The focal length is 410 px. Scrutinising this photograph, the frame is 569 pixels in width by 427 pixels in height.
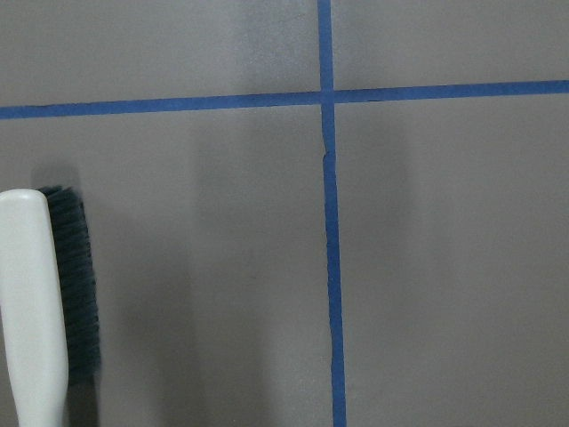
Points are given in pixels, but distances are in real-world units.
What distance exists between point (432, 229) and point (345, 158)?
86mm

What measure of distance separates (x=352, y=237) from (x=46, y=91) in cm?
26.9

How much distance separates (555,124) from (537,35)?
0.070m

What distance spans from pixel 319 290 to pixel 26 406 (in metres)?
0.215

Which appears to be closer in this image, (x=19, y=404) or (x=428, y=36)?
(x=19, y=404)

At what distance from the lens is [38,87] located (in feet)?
1.075

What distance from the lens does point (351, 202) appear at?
0.318 m

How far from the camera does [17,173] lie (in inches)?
12.89

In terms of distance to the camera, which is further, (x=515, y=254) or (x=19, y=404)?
(x=515, y=254)

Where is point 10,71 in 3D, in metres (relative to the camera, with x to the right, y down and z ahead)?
(-0.221, -0.113, 0.328)

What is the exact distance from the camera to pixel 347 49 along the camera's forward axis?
32.0 centimetres

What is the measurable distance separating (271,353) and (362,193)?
0.142m

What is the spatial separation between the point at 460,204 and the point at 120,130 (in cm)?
27.1

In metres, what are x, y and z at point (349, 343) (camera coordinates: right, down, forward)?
(0.049, 0.101, 0.316)

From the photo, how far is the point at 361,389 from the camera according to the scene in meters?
0.314

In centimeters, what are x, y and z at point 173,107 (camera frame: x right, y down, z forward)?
(-8.8, -8.3, 32.4)

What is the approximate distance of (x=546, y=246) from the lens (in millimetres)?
312

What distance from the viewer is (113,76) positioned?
1.069 ft

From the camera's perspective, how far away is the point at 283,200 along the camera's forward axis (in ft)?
1.050

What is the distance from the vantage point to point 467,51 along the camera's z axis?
31.6 centimetres
